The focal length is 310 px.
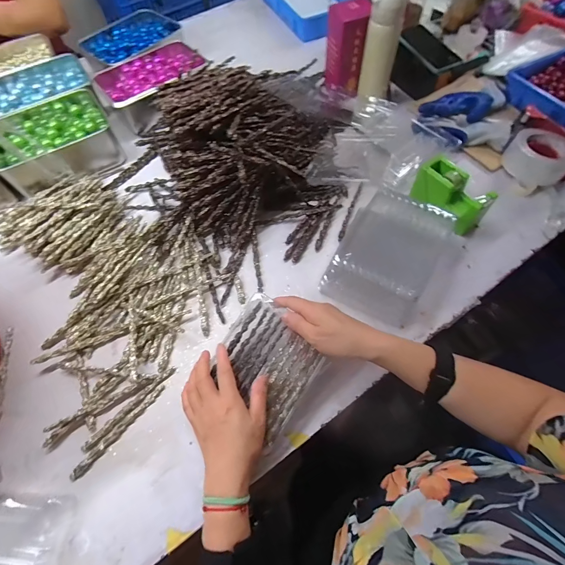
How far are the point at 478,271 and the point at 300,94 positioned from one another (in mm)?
566

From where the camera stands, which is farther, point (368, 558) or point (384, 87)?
point (384, 87)

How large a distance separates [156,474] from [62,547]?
0.126 metres

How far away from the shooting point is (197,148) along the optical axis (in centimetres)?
54.2

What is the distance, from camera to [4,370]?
48.3cm

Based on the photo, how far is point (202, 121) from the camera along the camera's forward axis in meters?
0.503

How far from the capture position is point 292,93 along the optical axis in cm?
74.7

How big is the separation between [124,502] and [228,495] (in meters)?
0.162

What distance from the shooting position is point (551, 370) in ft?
3.289

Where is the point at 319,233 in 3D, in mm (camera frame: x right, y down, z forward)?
(68, -92, 572)

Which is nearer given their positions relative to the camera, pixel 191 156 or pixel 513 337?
pixel 191 156

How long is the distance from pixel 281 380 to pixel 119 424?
9.40 inches

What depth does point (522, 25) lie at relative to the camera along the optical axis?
743mm

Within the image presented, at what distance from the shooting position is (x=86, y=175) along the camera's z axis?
26.56 inches

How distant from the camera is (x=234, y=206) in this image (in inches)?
21.99

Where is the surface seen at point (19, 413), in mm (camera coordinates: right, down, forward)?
(-388, 193, 454)

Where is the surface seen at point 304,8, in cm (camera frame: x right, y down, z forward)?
(7.5, -91.7, 103.0)

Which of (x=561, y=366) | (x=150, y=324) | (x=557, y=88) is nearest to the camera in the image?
(x=150, y=324)

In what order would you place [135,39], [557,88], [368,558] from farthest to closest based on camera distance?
[135,39]
[557,88]
[368,558]

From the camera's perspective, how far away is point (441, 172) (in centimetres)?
55.4

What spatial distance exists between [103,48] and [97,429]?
0.908 meters

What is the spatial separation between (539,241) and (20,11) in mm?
1288

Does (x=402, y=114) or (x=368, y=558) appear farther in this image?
(x=402, y=114)
